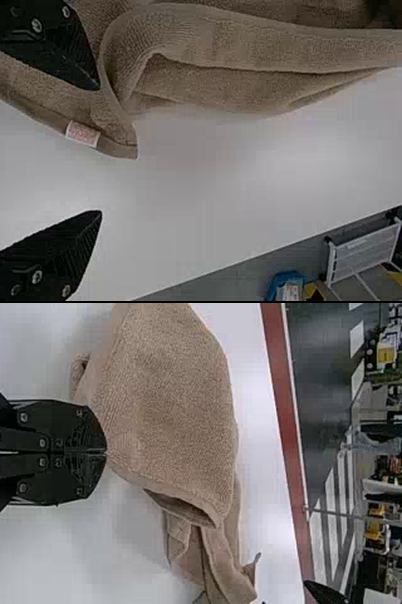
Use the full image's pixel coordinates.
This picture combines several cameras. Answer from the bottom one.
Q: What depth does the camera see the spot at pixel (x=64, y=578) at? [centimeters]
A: 26.8
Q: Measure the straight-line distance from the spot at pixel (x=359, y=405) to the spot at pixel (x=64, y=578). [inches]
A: 284.0
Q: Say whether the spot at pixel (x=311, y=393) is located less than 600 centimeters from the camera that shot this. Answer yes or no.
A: Yes.
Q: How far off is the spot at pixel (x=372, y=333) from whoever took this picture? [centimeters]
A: 835.3
